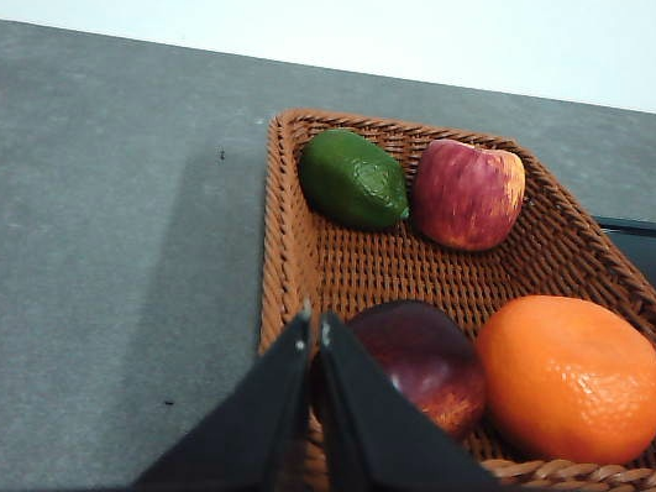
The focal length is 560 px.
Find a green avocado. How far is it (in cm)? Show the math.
Position in the image: (353, 179)
Opposite edges: (302, 151), (408, 215)
Apparent size = sqrt((408 - 302)^2 + (215 - 151)^2) = 124 px
True size ≈ 8.3 cm
Distance = focal length * true size / apparent size = 560 * 8.3 / 124 = 37.5 cm
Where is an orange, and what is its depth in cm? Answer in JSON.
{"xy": [571, 380], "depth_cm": 21.5}
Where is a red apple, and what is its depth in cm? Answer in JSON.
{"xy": [467, 193], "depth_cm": 34.3}
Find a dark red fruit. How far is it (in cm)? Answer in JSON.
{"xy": [423, 359], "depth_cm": 20.8}
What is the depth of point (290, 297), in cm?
22.8
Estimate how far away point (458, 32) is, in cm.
71.4
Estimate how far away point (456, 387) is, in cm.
20.8
